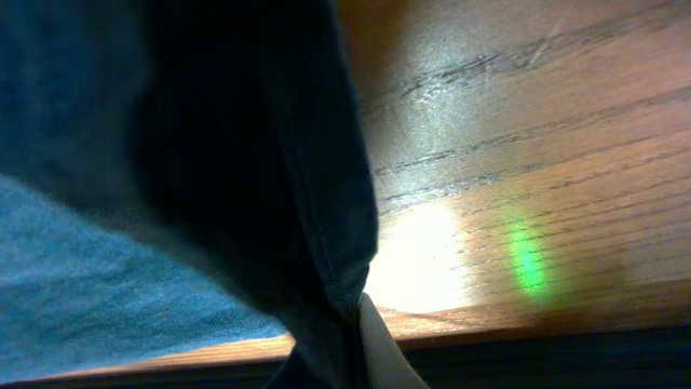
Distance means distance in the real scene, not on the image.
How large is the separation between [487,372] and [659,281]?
77 millimetres

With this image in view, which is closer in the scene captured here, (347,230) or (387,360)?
(387,360)

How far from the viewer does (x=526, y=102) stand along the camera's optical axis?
0.06 m

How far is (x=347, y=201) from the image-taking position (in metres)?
0.08

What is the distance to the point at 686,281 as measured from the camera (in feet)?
0.35

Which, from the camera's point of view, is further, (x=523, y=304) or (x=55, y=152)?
(x=523, y=304)

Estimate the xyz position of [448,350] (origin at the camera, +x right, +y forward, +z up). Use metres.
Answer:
(0.049, 0.160, -0.072)

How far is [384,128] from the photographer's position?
6.7cm

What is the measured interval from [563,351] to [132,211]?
6.52 inches

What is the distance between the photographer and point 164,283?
108 mm

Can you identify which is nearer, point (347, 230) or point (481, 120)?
point (481, 120)

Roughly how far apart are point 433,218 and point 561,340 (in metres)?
0.10

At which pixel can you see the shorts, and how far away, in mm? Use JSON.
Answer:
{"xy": [239, 162], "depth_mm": 71}

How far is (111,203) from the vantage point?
8.0 cm

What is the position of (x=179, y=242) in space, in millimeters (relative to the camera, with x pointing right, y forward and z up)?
(-43, 91, -13)

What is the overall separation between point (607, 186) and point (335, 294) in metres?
0.07

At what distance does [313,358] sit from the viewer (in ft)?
0.20

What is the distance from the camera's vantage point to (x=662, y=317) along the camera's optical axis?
12.6 cm
